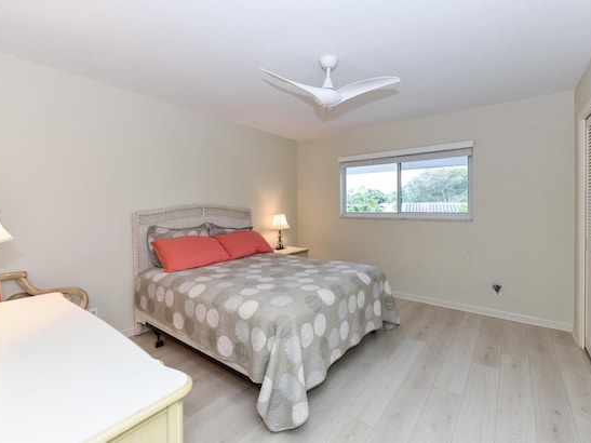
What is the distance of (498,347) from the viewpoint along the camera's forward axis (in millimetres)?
2358

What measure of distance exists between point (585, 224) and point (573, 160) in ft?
2.29

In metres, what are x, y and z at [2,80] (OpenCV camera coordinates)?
(-2.06, -1.00, 2.19)

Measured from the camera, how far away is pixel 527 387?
6.00 ft

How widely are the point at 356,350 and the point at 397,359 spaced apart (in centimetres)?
33

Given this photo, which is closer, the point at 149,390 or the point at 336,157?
the point at 149,390

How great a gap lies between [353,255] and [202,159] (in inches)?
92.8

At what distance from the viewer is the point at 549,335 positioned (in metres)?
2.54

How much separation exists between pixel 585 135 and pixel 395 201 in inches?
74.5

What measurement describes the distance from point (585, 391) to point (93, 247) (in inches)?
150

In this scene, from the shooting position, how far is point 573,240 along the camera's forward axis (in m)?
2.59

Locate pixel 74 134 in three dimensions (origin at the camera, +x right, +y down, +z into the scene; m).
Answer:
(-1.81, -0.72, 2.51)

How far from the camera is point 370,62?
212 centimetres

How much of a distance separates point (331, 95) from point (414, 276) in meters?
2.59

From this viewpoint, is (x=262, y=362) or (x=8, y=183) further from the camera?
(x=8, y=183)

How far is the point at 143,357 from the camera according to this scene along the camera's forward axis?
96 centimetres

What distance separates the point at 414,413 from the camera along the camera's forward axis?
5.49 ft

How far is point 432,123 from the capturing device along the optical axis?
3334 mm

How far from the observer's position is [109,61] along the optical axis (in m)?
2.25

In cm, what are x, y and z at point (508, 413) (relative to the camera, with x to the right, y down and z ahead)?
(125, 112, 162)

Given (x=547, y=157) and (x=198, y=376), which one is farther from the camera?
(x=547, y=157)

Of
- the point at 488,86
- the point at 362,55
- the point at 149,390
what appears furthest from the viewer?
the point at 488,86

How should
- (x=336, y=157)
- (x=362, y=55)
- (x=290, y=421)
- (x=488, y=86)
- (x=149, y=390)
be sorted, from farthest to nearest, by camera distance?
(x=336, y=157) > (x=488, y=86) > (x=362, y=55) > (x=290, y=421) > (x=149, y=390)
